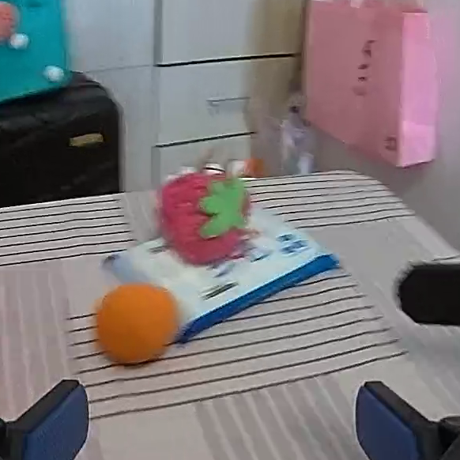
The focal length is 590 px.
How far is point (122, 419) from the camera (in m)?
0.27
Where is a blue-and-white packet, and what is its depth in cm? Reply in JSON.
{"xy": [261, 273], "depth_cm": 35.5}
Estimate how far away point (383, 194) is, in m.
0.48
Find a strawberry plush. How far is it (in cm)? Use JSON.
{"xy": [203, 216], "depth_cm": 35.3}
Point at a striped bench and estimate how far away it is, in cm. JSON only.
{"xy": [213, 424], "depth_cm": 27.4}
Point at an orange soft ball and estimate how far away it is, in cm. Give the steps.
Position in the image: (136, 322)
Edges: (94, 324), (179, 324)
Span in the image = 179 - 94 = 85 px
Actual span: about 4.4 cm
Distance = focal length * actual span / span in the image = 590 * 4.4 / 85 = 30.5 cm
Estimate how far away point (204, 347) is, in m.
0.32
